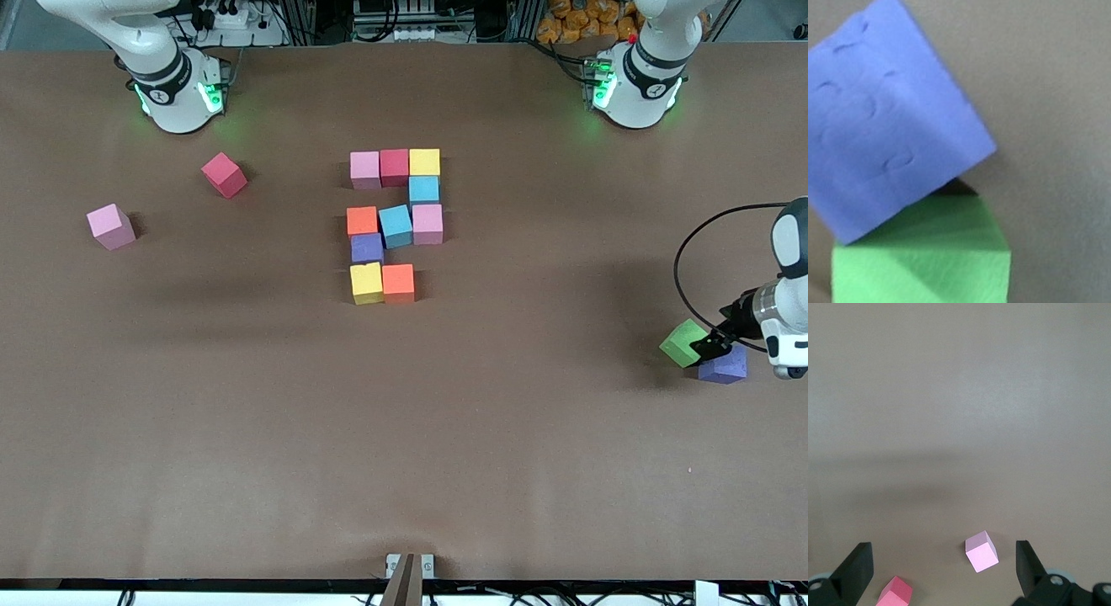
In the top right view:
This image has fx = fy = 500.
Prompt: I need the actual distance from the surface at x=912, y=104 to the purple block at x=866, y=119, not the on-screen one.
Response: 1.5 centimeters

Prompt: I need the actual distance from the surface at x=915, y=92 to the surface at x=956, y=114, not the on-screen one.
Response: 1.4 centimeters

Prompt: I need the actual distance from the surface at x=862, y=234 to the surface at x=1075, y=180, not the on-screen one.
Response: 10.6 centimeters

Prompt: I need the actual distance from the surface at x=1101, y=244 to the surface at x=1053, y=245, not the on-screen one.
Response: 2.2 centimeters

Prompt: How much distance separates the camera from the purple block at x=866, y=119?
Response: 15.6 centimeters

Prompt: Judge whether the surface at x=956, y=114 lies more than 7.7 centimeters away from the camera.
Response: Yes

